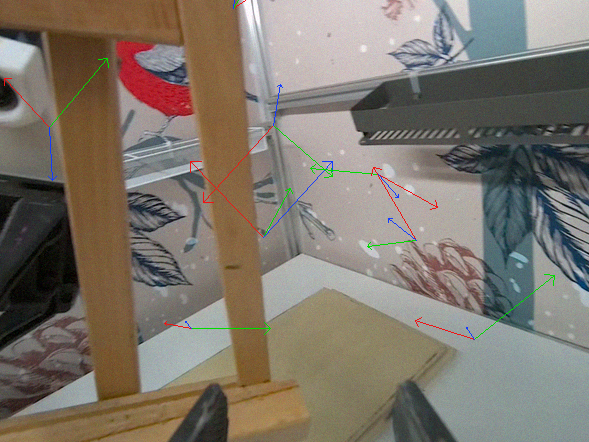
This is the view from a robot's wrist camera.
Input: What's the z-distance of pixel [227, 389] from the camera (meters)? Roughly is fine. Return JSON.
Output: {"answer_m": 0.19}
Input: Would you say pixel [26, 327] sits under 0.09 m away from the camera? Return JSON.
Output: {"answer": false}
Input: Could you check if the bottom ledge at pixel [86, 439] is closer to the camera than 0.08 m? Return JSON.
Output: {"answer": false}
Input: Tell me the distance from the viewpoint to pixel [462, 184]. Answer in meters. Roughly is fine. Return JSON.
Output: {"answer_m": 0.67}
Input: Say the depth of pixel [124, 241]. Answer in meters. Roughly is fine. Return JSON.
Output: {"answer_m": 0.16}
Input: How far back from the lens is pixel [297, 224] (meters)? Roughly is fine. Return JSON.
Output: {"answer_m": 1.09}
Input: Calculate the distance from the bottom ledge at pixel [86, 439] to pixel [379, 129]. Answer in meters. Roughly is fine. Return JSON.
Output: {"answer_m": 0.51}
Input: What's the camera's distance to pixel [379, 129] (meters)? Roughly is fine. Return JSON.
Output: {"answer_m": 0.57}
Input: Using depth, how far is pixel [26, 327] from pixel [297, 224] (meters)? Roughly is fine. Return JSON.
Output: {"answer_m": 0.91}
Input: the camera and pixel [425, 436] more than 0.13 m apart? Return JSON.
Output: {"answer": false}
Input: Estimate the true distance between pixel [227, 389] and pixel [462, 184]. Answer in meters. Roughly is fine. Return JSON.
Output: {"answer_m": 0.61}
